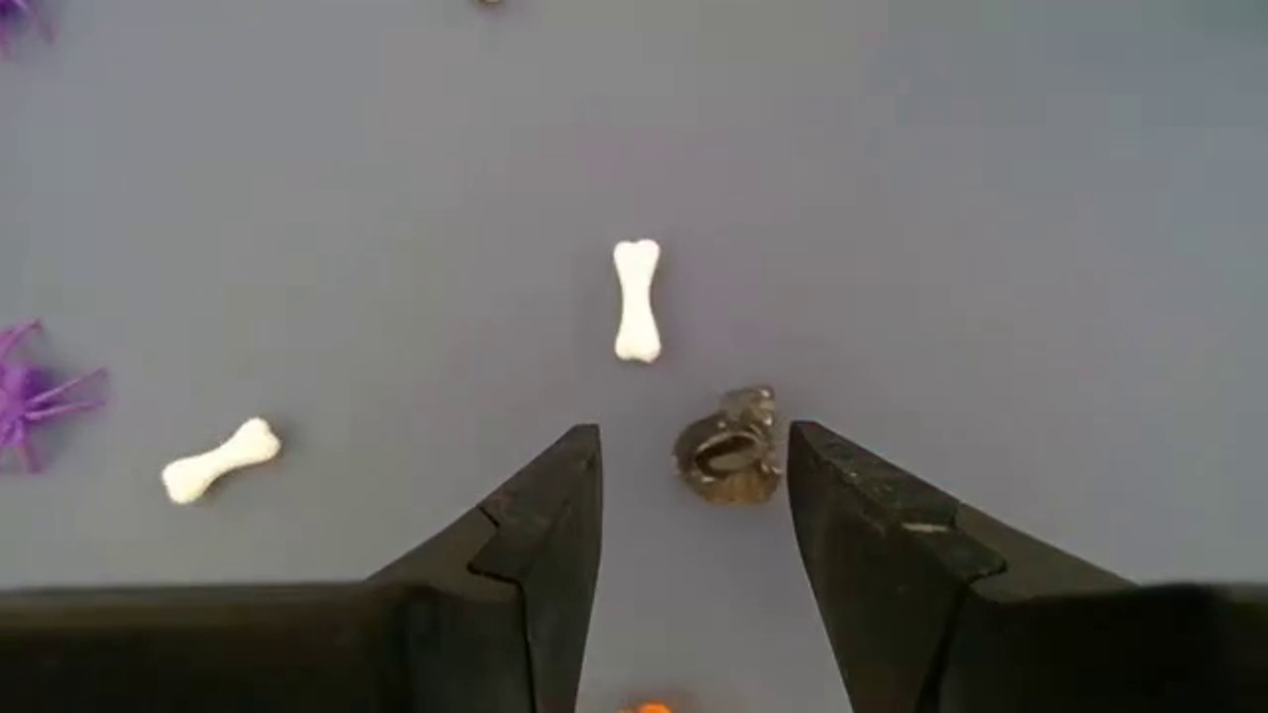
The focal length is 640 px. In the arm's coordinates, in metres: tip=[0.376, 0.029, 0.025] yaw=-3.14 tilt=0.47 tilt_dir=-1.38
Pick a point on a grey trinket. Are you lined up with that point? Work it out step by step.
Grey trinket: pixel (728, 446)
Where the gripper would land: (694, 458)
Error right in the image ≈ 0.006 m
Error up in the image ≈ 0.002 m
Image right, in the arm's axes = (cos(yaw), sin(yaw)) = (cos(-3.14), sin(-3.14)) = (-1.000, -0.002)
Image up, in the arm's axes = (-sin(yaw), cos(yaw)) = (0.002, -1.000)
Move = error right × image right + error up × image up = 0.006 × (-1.000, -0.002) + 0.002 × (0.002, -1.000) = (-0.006, -0.002) m
New position = tip + move = (0.376, 0.029) + (-0.006, -0.002) = (0.370, 0.027) m
Length of the move = √((-0.006)² + (-0.002)²) = 0.006 m
Lined up (within 0.02 m)? 0.006 < 0.02, so yes
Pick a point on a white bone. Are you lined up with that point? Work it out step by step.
White bone: pixel (634, 298)
Where the gripper would land: (694, 458)
Error right in the image ≈ -0.012 m
Error up in the image ≈ 0.032 m
Image right, in the arm's axes = (cos(yaw), sin(yaw)) = (cos(-3.14), sin(-3.14)) = (-1.000, -0.002)
Image up, in the arm's axes = (-sin(yaw), cos(yaw)) = (0.002, -1.000)
Move = error right × image right + error up × image up = -0.012 × (-1.000, -0.002) + 0.032 × (0.002, -1.000) = (0.012, -0.032) m
New position = tip + move = (0.376, 0.029) + (0.012, -0.032) = (0.388, -0.003) m
Length of the move = √(0.012² + (-0.032)²) = 0.034 m
Lined up (within 0.02 m)? 0.034 ≥ 0.02, so no
